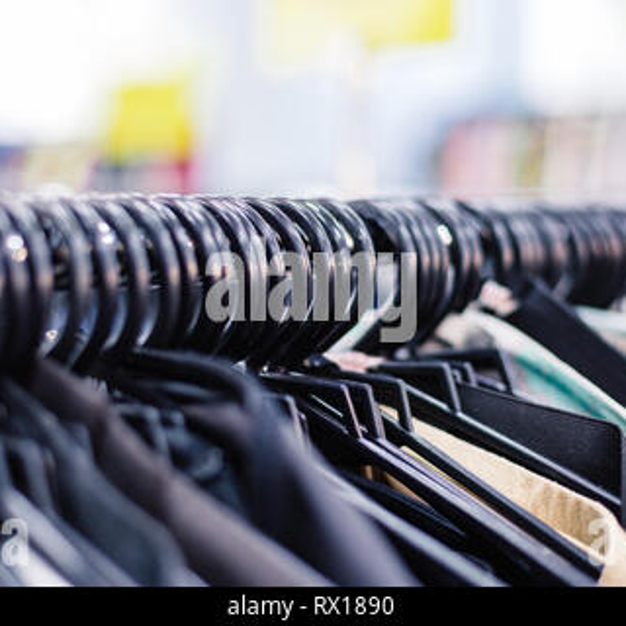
> Next, the distance between the garment on hanger seen at (558,511) and the dark garment seen at (282,476). Give it in cm.
15.1 cm.
> Depth estimate for the dark garment seen at (282,476), please. Give it in cm.
49.5 cm.
> Find the distance between the garment on hanger seen at (558,511) and the camera. Give it in cm.
59.0 cm.
> What's the depth to pixel (263,243)? Give it in cm.
63.5 cm.
> Let me know the depth of pixel (392,331). Give it in cm.
73.2 cm.
> I'm wondering how far pixel (427,370) is from pixel (394,245). Give it in cm.
7.1 cm.
> What distance separates pixel (394,245) from the camera? Give it in cm.
70.4 cm.
> depth of pixel (427,370)
Give it in cm.
67.3 cm.
